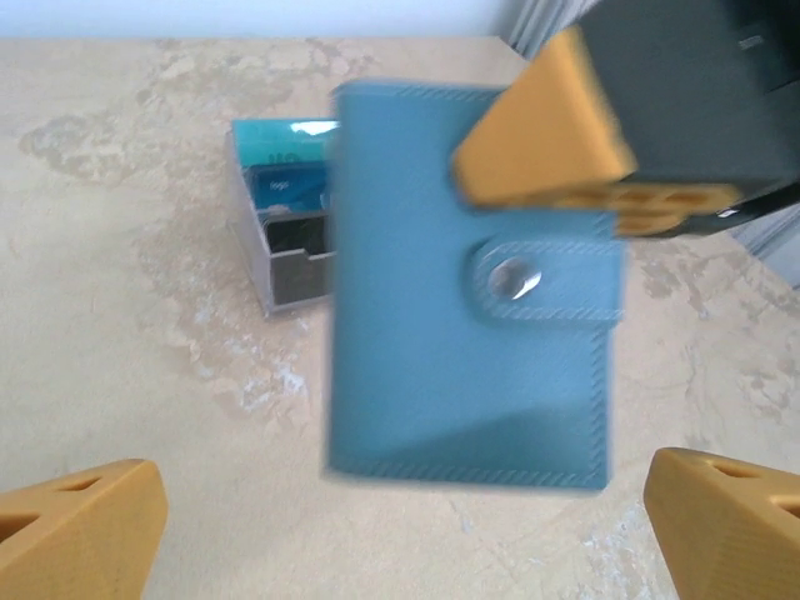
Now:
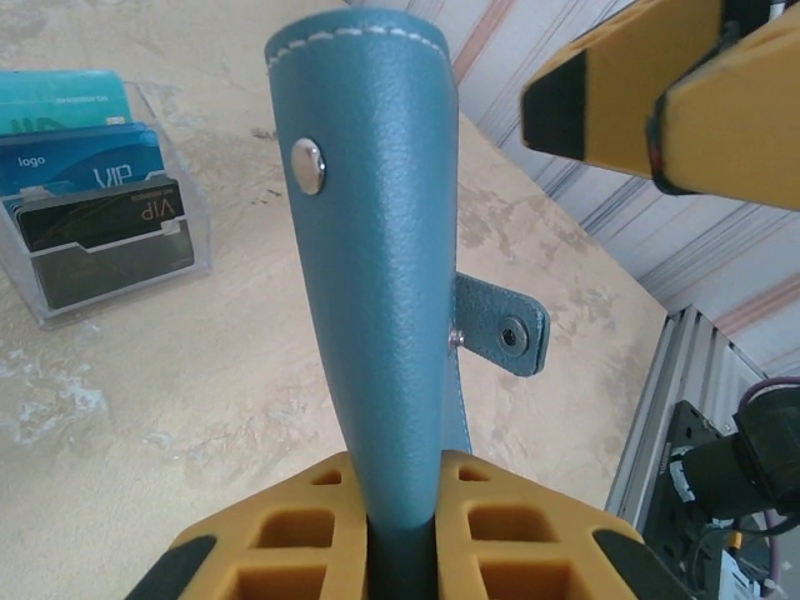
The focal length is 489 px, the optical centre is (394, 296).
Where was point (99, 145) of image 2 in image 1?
[327, 175]
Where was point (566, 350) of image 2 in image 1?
[774, 424]
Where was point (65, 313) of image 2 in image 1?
[285, 309]
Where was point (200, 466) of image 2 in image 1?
hidden
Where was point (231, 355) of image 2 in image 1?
hidden
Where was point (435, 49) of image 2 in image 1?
moved
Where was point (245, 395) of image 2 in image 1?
hidden
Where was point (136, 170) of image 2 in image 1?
hidden
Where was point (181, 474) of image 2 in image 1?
hidden
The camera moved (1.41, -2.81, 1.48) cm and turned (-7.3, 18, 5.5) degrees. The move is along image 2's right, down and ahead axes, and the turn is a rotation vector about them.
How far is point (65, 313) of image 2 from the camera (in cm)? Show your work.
Match in image 1: (285, 309)
Lens distortion: small
With the camera's turn undone = (285, 309) rotated by (7.3, -18, -5.5) degrees = (103, 264)
Parallax in y = 264 − 313 = -49 px
Pixels from centre = 264 − 296 = -32 px
Depth = (focal length × move down − pixels from centre × move ahead) / parallax = (489 × (-2.81) − (-32) × 1.48) / (-49) = (-1374.09 − (-47.36)) / (-49) = -1326.73 / (-49) = 27.1 cm
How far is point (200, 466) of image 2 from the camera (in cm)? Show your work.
Match in image 1: hidden, so can't triangulate
Estimated depth ≈ 26.6 cm
